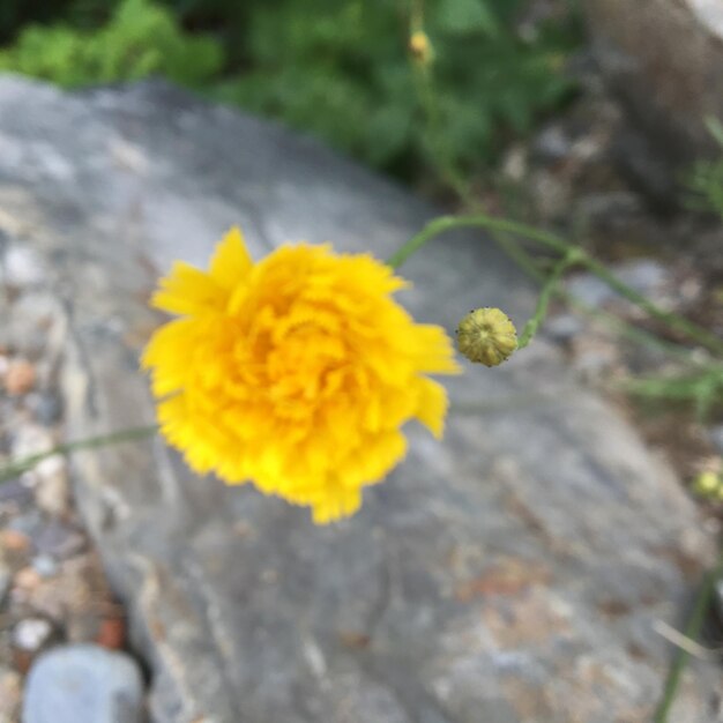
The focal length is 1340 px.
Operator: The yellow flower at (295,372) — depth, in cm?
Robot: 18.3
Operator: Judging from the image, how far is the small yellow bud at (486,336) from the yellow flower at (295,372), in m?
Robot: 0.034
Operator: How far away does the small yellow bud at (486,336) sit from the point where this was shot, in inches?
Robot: 6.3
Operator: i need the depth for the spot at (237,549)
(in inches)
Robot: 9.8
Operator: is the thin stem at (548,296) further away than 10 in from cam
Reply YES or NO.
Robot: NO
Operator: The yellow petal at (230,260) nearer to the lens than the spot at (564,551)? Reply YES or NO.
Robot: YES
